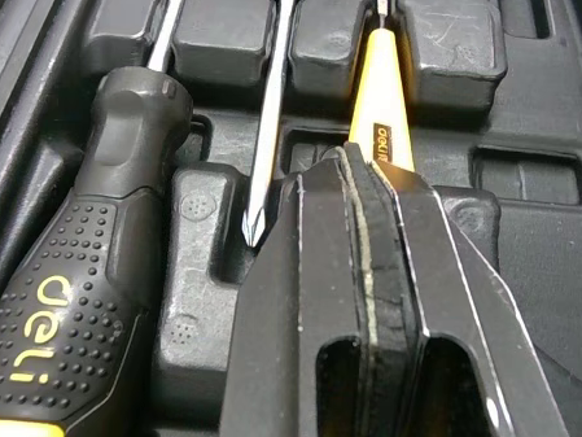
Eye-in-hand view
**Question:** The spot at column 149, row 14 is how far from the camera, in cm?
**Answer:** 12.2 centimeters

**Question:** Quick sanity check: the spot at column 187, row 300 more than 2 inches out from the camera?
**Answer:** yep

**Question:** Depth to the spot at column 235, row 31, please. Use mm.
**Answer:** 120 millimeters

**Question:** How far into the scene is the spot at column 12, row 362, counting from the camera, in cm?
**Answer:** 8.1 centimeters

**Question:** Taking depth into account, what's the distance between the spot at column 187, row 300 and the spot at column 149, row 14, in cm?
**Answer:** 7.1 centimeters

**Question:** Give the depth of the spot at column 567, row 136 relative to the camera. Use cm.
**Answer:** 12.4 centimeters

